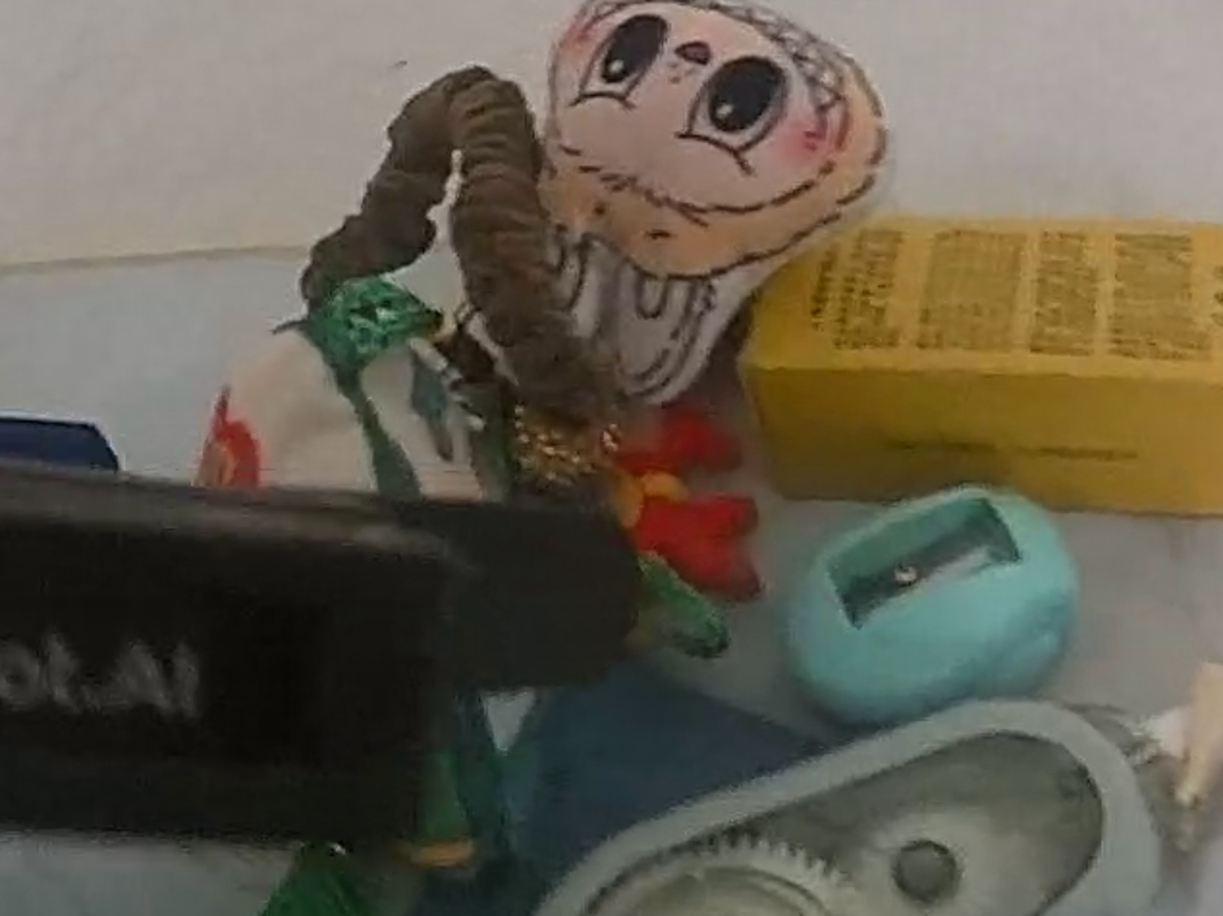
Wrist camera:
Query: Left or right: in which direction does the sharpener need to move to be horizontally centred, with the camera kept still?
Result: left
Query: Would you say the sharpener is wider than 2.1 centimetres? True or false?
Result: True.
